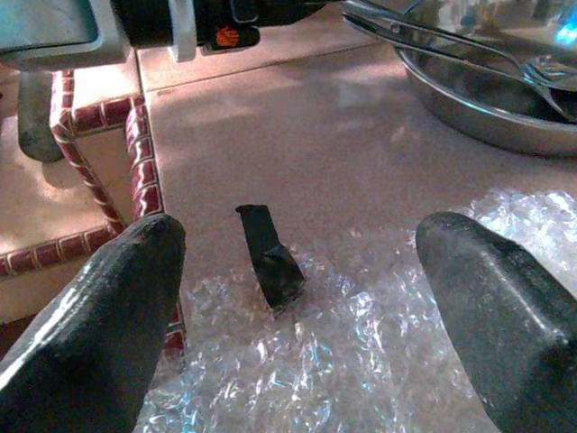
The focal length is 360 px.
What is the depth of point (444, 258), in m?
0.084
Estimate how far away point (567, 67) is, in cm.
20.8
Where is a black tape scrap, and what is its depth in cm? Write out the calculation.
Pixel: (268, 256)
Opposite edges: (250, 261), (283, 244)
Size in the image = sqrt((283 - 250)^2 + (261 - 244)^2) = 37 px
Actual size: about 1.6 cm
Distance = focal length * actual size / size in the image = 360 * 1.6 / 37 = 15.6 cm
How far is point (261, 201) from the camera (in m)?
0.179
